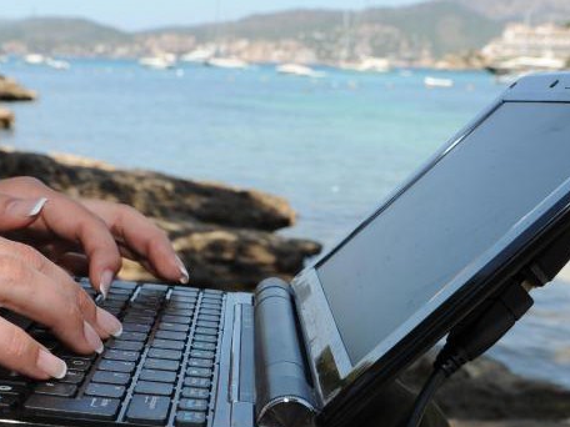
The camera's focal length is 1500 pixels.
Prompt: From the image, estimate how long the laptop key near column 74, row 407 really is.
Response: 3.2 cm

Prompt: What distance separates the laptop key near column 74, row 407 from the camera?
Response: 49.4 cm

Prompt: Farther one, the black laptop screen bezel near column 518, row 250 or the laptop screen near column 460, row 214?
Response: the laptop screen

